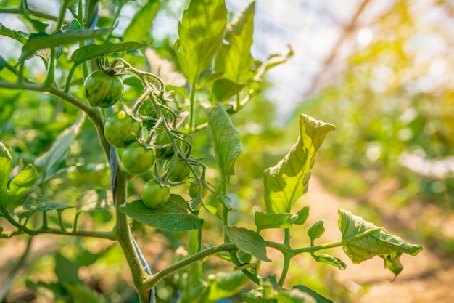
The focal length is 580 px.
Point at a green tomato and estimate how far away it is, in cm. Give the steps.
Position in the image: (103, 89)
Endpoints: (83, 84), (122, 94)
Size in the image = √((122 − 83)² + (94 − 84)²) = 40 px
Physical size ≈ 3.3 cm
Depth = focal length × physical size ÷ size in the image = 580 × 3.3 ÷ 40 = 47.9 cm
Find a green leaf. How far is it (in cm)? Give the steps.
Position in the image: (294, 167)
Endpoints: (270, 212), (319, 120)
Size in the image = √((319 − 270)² + (212 − 120)²) = 104 px
Physical size ≈ 9.5 cm
Depth = focal length × physical size ÷ size in the image = 580 × 9.5 ÷ 104 = 53.0 cm
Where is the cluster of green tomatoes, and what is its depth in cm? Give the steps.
Position in the image: (130, 144)
Endpoints: (91, 73), (193, 198)
Size in the image = √((193 − 91)² + (198 − 73)²) = 161 px
Physical size ≈ 13.3 cm
Depth = focal length × physical size ÷ size in the image = 580 × 13.3 ÷ 161 = 47.9 cm
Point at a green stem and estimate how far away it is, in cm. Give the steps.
Position in the image: (187, 263)
Endpoints: (143, 284), (232, 243)
Size in the image = √((232 − 143)² + (284 − 243)²) = 98 px
Physical size ≈ 8.5 cm
Depth = focal length × physical size ÷ size in the image = 580 × 8.5 ÷ 98 = 50.3 cm
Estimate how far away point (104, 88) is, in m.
0.478
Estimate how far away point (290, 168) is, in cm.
53.4
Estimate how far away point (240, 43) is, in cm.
63.9
